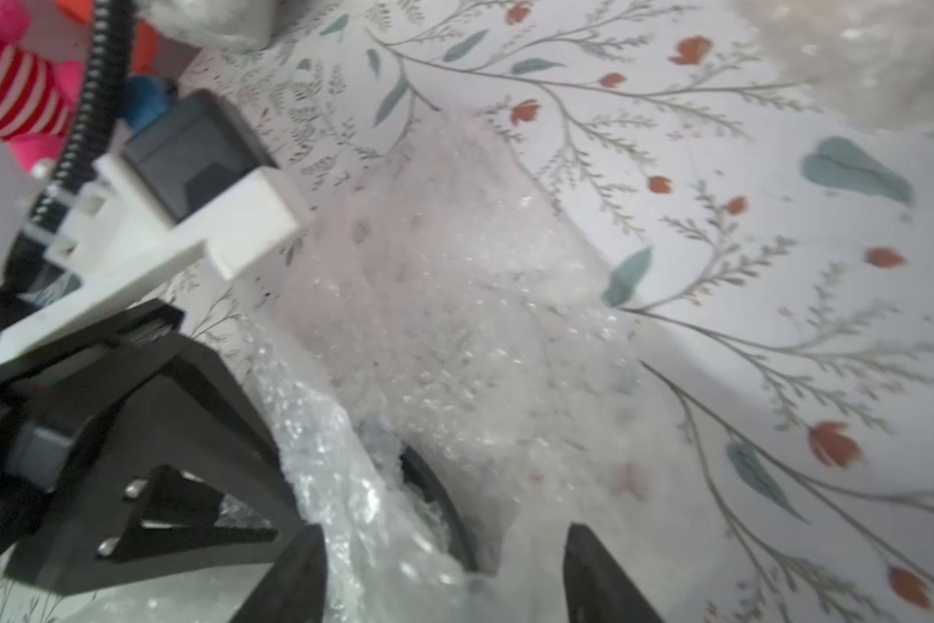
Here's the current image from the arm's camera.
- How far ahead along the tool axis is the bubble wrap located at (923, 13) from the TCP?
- 8.0 centimetres more.
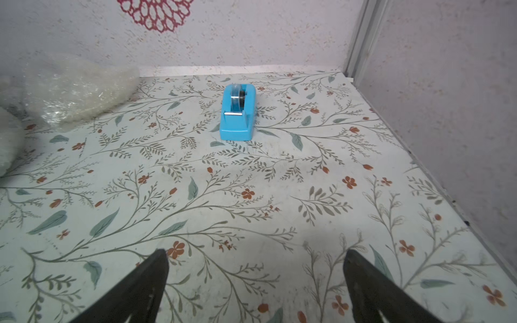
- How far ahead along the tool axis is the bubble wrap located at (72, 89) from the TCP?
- 25.2 centimetres more.
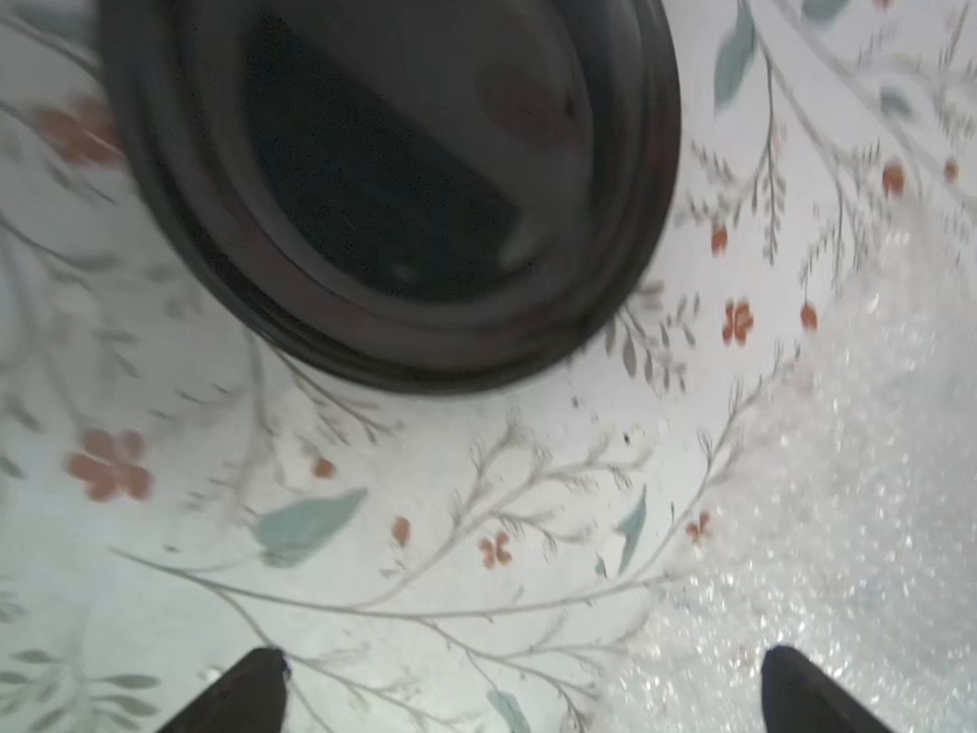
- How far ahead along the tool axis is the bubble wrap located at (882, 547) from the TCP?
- 11.0 centimetres more.
